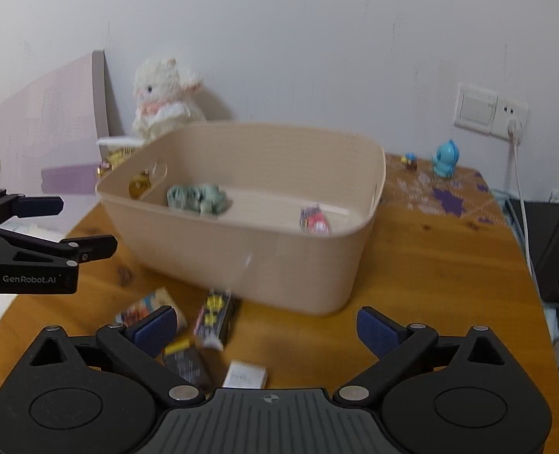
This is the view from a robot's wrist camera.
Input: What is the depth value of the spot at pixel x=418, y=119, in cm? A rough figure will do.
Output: About 50 cm
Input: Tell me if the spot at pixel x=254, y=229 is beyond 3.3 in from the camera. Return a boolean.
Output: True
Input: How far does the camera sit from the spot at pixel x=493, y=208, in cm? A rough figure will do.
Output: About 41 cm
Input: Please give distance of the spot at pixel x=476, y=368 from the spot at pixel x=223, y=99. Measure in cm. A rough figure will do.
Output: About 63 cm
